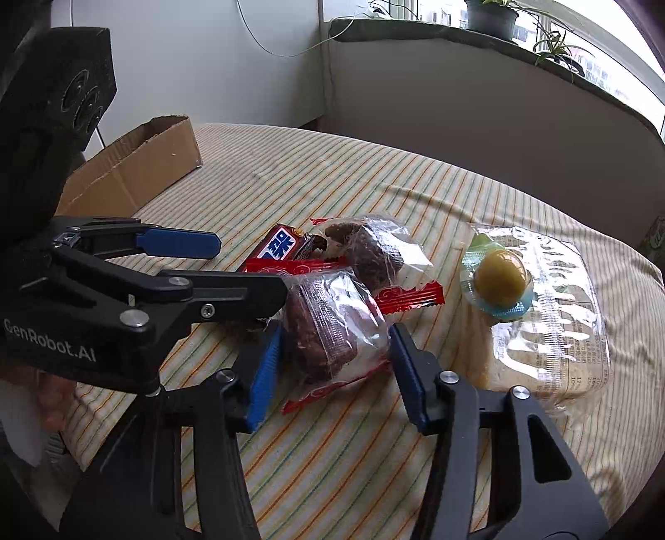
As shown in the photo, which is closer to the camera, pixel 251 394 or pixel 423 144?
pixel 251 394

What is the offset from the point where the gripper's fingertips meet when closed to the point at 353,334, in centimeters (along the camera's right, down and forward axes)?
(0.6, -0.9, -3.3)

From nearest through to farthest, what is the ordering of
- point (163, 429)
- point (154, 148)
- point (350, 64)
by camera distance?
point (163, 429), point (154, 148), point (350, 64)

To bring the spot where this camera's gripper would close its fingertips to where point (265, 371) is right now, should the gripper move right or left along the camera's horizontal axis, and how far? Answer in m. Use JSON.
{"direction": "left", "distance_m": 0.024}

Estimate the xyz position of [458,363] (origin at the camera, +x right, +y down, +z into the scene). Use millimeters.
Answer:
(64, 52, 113)

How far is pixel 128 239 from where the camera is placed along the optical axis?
11.6cm

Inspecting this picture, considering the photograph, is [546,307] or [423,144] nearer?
[546,307]

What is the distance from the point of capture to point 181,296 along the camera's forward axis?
0.071m

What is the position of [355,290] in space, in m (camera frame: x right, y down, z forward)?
(0.009, 0.012, 0.108)

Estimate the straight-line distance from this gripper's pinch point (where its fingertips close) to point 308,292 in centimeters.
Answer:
3.8

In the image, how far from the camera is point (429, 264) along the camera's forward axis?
5.29 inches

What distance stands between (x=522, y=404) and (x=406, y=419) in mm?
58

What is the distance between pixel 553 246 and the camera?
11.6 centimetres

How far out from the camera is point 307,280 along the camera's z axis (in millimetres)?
107

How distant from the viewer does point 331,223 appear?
154 mm

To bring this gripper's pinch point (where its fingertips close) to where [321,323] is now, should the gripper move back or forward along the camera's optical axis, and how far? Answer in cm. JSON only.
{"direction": "back", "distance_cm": 3.3}

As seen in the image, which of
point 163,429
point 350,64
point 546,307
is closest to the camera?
point 163,429

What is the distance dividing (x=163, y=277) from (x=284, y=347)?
0.182 feet

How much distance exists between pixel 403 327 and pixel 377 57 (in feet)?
2.217

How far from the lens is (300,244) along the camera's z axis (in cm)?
14.5

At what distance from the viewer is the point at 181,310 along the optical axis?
0.068 m

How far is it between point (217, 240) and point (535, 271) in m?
0.197

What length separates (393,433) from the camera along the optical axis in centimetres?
9.3

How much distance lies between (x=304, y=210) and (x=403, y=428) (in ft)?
0.524

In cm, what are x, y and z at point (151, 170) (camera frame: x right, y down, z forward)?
(-18.9, -9.5, 20.3)

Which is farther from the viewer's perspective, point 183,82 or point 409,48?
point 409,48

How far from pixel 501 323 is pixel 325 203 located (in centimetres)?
15.0
